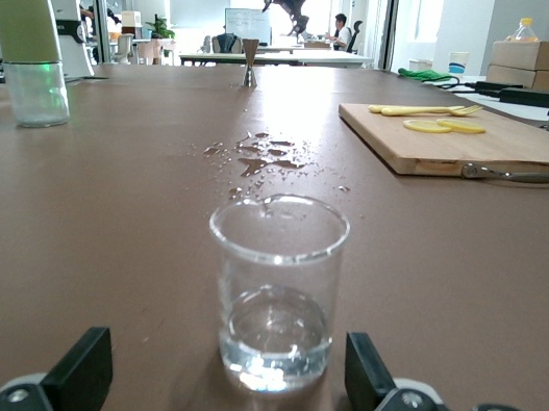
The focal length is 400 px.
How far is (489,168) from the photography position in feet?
1.243

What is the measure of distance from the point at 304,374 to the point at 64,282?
13.2 cm

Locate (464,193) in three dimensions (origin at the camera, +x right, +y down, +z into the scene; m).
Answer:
(0.161, -0.011, 0.347)

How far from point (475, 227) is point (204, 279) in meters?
0.191

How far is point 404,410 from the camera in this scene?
0.103 m

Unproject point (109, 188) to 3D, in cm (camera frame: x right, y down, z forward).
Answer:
(-13.7, -1.4, 32.8)

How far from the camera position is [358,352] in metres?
0.133

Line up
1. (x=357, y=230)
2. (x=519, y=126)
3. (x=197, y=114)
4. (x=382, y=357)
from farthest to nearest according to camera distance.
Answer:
1. (x=197, y=114)
2. (x=519, y=126)
3. (x=357, y=230)
4. (x=382, y=357)

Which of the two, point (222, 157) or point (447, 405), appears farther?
point (222, 157)

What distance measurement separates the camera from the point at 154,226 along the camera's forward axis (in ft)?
0.878

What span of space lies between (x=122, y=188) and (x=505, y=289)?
0.912 ft

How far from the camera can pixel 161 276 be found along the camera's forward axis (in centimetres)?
21.3

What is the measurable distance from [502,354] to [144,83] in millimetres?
1015

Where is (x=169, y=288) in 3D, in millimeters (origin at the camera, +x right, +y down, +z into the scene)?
(-53, 42, 203)

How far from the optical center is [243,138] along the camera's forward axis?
0.500 m

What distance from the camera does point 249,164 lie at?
0.403m

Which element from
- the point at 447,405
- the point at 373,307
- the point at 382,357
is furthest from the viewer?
the point at 373,307

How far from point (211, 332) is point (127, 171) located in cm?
24.4

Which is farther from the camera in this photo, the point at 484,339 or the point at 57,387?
the point at 484,339

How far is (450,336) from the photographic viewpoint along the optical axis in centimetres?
17.9

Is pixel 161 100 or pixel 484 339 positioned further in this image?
pixel 161 100

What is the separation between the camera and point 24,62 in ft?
1.623

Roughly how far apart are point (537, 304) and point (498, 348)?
0.048 meters
